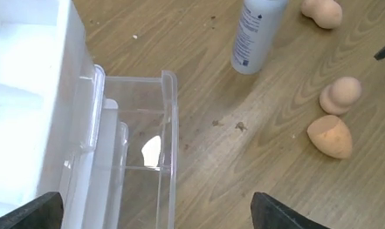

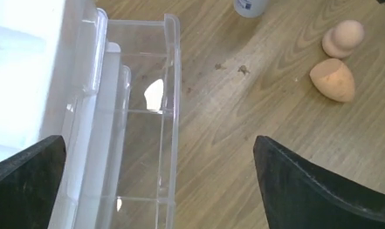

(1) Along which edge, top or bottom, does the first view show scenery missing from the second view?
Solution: top
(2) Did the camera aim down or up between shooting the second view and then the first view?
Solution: up
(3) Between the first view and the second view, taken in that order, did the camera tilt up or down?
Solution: down
